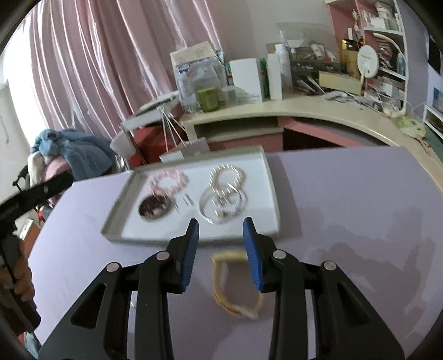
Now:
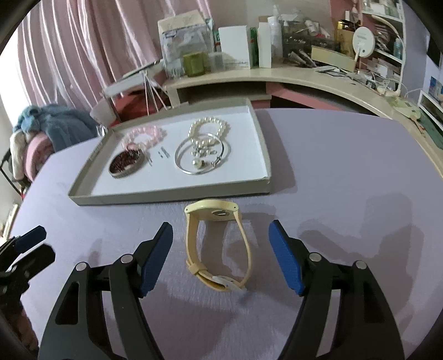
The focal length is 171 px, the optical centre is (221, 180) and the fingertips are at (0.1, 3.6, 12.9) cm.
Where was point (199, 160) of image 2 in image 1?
[220, 210]
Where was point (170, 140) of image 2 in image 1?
[193, 187]
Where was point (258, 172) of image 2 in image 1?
[270, 221]
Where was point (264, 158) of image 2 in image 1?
[275, 208]
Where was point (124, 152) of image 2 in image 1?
[151, 196]
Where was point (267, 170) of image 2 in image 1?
[277, 221]
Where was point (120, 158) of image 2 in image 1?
[148, 202]
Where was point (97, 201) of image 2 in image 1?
[128, 240]
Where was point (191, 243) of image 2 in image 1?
[216, 282]
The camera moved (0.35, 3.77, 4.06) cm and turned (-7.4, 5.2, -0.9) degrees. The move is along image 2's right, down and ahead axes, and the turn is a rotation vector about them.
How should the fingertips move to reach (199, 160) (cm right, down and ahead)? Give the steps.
Same point in image 1: (220, 210)
Lens distortion: small
Without the rotation = (220, 210) rotated by (7.4, -5.2, 0.9) degrees = (204, 188)
Parallax in y = 188 - 160 = 28 px
Pixels from centre = 188 - 180 = 8 px
Depth = (focal length × move down - pixels from centre × move ahead) / parallax = (171 × 3.77 - 8 × 4.06) / 28 = (644.67 - 32.48) / 28 = 612.19 / 28 = 21.9 cm
Right of the camera = (x - centre x) × depth / focal length = (199 - 221) × 21.9 / 171 = -2.8 cm
Down from the camera = (y - centre y) × depth / focal length = (160 - 180) × 21.9 / 171 = -2.6 cm
Offset = (right, down, depth) - fingertips = (-2.8, -2.6, 21.9) - (0.1, 3.6, 12.9) = (-2.9, -6.2, 9.0) cm
Between the fingers? no
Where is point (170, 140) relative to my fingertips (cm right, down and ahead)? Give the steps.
Same point in image 1: (193, 187)
Lens distortion: too large to triangulate
Estimated depth ≈ 27.0 cm
Right of the camera ≈ -8.5 cm
Down from the camera ≈ -6.6 cm
Offset = (right, down, depth) - fingertips = (-8.5, -6.6, 27.0) - (0.1, 3.6, 12.9) = (-8.6, -10.2, 14.1) cm
Between the fingers? no
